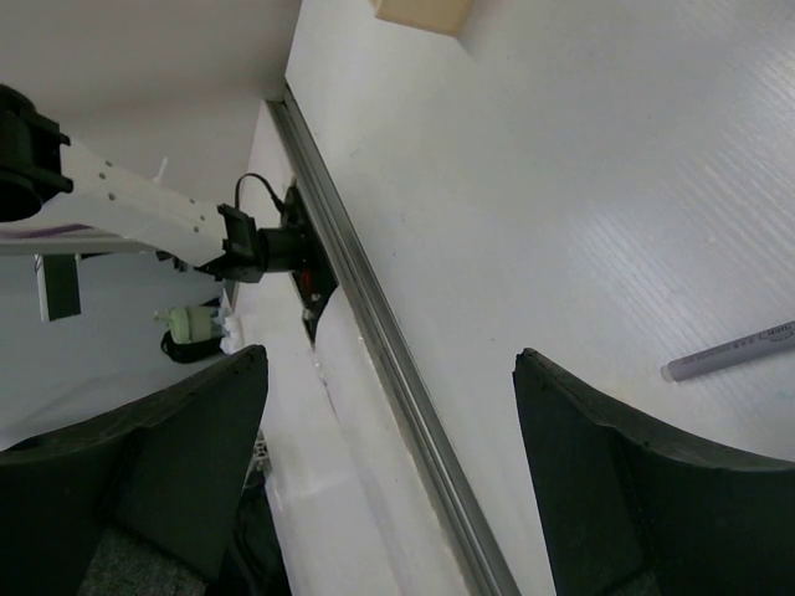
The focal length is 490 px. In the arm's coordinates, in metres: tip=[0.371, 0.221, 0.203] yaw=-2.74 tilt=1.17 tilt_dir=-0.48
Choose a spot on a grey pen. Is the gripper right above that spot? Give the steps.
Grey pen: pixel (776, 340)
Where the gripper would land: (694, 316)
Offset right in the picture: about 0.038 m
Offset up in the picture: about -0.007 m
Picture right, in the arm's axes = (cos(yaw), sin(yaw)) = (cos(-2.74), sin(-2.74)) = (-0.920, -0.391)
Picture up, in the arm's axes = (-sin(yaw), cos(yaw)) = (0.391, -0.920)
Move = offset right * picture right + offset up * picture up = 0.038 * (-0.920, -0.391) + (-0.007) * (0.391, -0.920) = (-0.038, -0.008) m
Target = tip + move = (0.371, 0.221) + (-0.038, -0.008) = (0.333, 0.213) m
Distance to move = sqrt((-0.038)^2 + (-0.008)^2) = 0.039 m
Lined up (within 0.02 m)? 0.039 >= 0.02, so no
